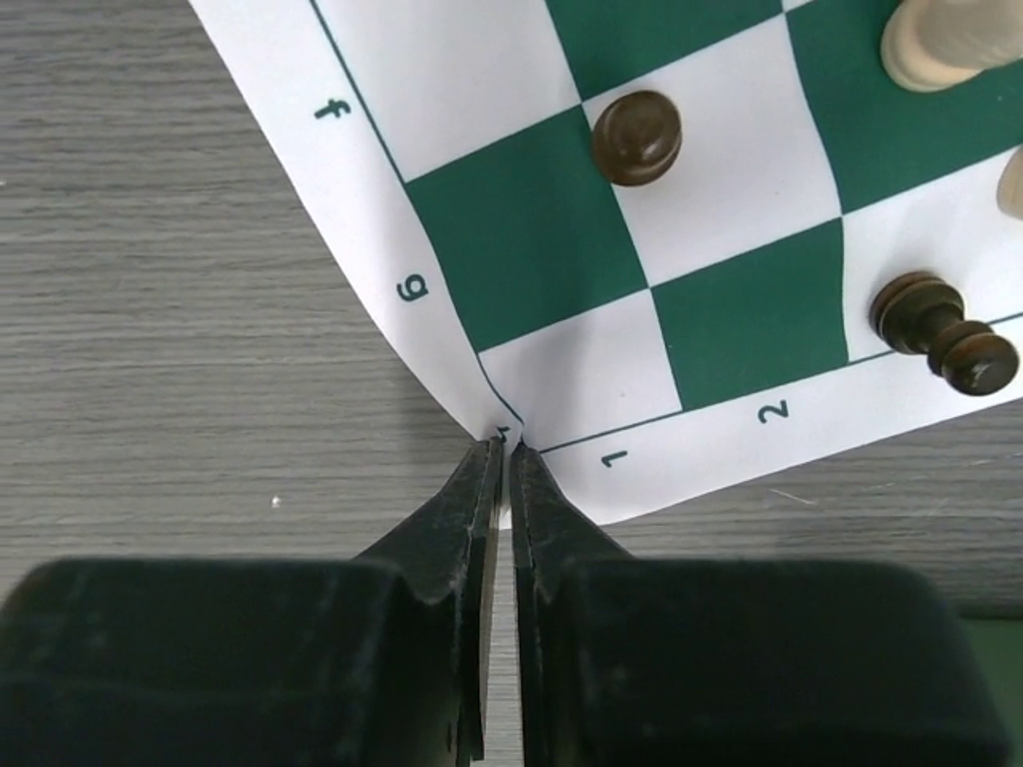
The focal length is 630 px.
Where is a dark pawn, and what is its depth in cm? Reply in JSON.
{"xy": [636, 138], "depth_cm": 11.3}
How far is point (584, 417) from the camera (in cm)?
14.5
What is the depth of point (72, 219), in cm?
12.9
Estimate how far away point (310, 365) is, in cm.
14.2
